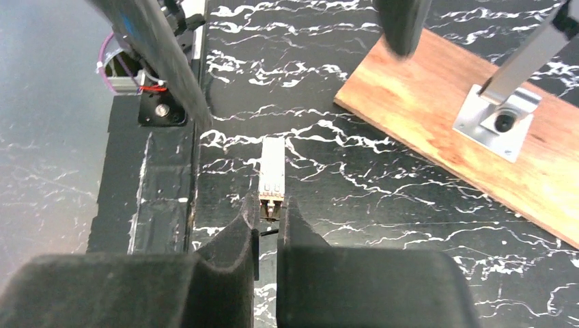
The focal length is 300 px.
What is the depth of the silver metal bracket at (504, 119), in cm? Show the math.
Physical size ≈ 10.1 cm
Edges: (465, 100), (528, 130)
Size in the image = √((528 − 465)² + (130 − 100)²) = 70 px
Distance = focal length × physical size / size in the image = 300 × 10.1 / 70 = 43.3 cm
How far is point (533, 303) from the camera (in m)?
0.366
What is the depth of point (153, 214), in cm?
38.6
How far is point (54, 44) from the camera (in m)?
0.483
